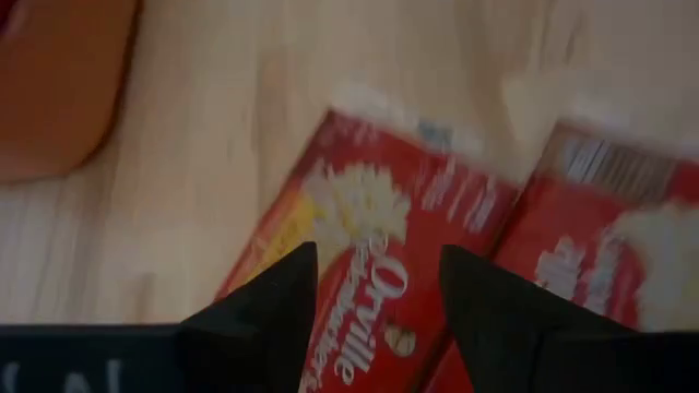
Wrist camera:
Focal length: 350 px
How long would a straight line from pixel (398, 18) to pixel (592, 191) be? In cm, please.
Close to 14.3 centimetres.

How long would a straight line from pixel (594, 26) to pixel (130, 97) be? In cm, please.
Close to 28.9 centimetres.

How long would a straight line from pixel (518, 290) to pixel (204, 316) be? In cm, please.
Close to 6.1 centimetres.

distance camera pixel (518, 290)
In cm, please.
7.2 centimetres.

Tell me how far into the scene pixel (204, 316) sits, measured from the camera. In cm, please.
Maybe 6.3 centimetres.

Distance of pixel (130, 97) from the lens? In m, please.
0.249 metres.

